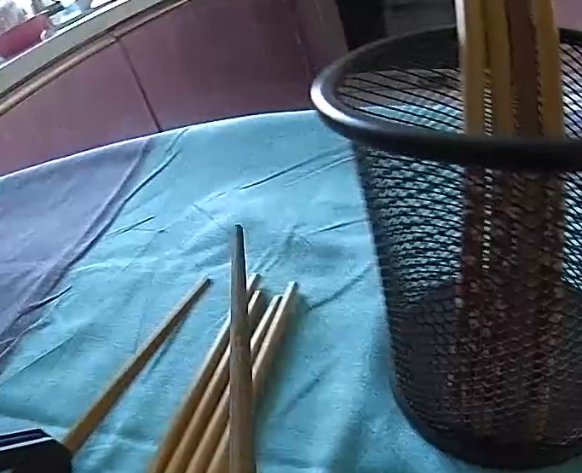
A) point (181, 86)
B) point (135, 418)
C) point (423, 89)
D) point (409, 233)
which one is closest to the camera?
point (409, 233)

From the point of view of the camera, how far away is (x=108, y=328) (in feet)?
0.72

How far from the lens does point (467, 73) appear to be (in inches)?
5.20

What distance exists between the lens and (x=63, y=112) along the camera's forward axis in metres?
0.90

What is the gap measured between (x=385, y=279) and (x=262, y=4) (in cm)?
188.5

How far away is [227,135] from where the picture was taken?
1.087ft

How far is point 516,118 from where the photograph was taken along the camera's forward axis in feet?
0.42

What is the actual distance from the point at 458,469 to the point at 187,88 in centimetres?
130.8

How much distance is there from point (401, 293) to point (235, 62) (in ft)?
5.17

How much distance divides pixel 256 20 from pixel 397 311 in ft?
5.92

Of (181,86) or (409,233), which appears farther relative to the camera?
(181,86)

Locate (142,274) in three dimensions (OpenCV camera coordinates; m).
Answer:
(-0.071, 0.017, 0.247)

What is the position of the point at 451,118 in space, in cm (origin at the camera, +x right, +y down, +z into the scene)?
(4.6, -3.6, 14.4)

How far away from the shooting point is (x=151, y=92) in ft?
3.82

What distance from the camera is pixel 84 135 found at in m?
0.96

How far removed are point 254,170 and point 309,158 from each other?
32 millimetres

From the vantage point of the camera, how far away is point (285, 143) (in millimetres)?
307

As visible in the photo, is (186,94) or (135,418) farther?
(186,94)

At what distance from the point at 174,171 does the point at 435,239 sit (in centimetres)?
24.6

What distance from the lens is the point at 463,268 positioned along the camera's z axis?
0.10 metres

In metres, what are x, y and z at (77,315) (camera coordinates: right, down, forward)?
(-0.102, 0.035, 0.234)

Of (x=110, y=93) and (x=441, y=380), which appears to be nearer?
(x=441, y=380)

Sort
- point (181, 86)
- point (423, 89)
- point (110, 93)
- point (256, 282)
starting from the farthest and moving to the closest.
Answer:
point (181, 86) → point (110, 93) → point (256, 282) → point (423, 89)
